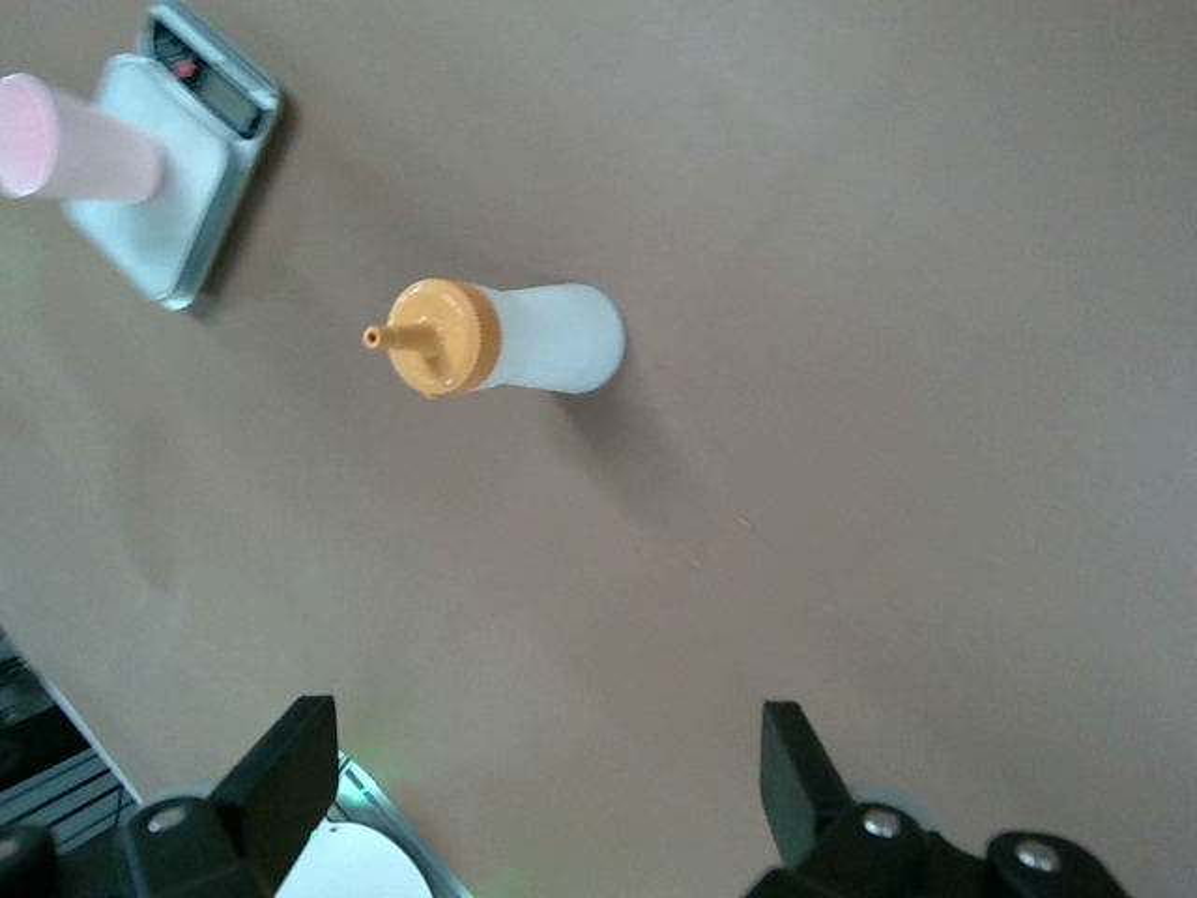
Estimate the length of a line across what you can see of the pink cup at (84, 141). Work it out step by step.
True size ≈ 6.7 cm
Endpoints: (83, 200), (86, 101)
Size in pixels = sqrt((86 - 83)^2 + (200 - 101)^2) = 99 px
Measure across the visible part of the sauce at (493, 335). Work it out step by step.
True size ≈ 4.8 cm
Endpoints: (493, 289), (493, 386)
Size in pixels = 386 - 289 = 97 px
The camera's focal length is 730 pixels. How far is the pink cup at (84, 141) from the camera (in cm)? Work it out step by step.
Distance = focal length * true size / size in pixels = 730 * 6.7 / 99 = 49.4 cm
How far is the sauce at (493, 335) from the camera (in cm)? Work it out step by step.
Distance = focal length * true size / size in pixels = 730 * 4.8 / 97 = 36.1 cm
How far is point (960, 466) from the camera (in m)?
0.398
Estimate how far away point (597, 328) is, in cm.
44.0
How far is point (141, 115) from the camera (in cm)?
56.0
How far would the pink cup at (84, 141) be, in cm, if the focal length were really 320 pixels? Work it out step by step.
Distance = focal length * true size / size in pixels = 320 * 6.7 / 99 = 21.7 cm
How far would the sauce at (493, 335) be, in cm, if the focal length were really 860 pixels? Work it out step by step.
Distance = focal length * true size / size in pixels = 860 * 4.8 / 97 = 42.6 cm
